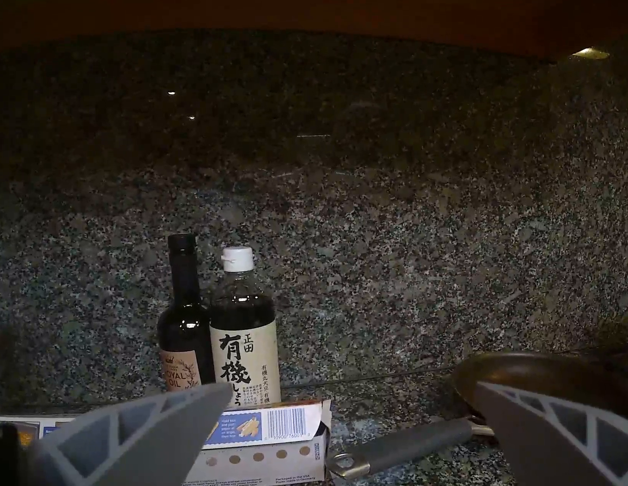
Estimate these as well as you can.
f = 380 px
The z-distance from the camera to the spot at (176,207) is forty-five centimetres.
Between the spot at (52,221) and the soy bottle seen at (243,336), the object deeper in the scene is the spot at (52,221).
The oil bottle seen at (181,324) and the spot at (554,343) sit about fifty-six centimetres from each other.
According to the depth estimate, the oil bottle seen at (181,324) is thirty-nine centimetres from the camera.
